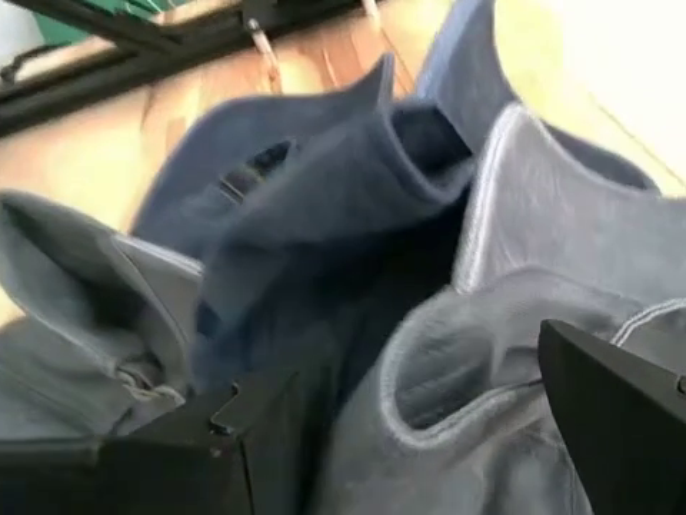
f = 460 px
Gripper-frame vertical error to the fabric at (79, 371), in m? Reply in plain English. The up/down offset of the fabric at (79, 371) from the tool axis, in the end effector's frame, is 0.080 meters down.
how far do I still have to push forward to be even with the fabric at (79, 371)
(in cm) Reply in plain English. In the gripper's forward direction, the gap from the tips to the fabric at (79, 371) measures 10.1 centimeters.
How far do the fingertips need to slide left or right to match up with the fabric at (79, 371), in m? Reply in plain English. The lateral offset of the fabric at (79, 371) from the gripper fingertips is 0.174 meters left.
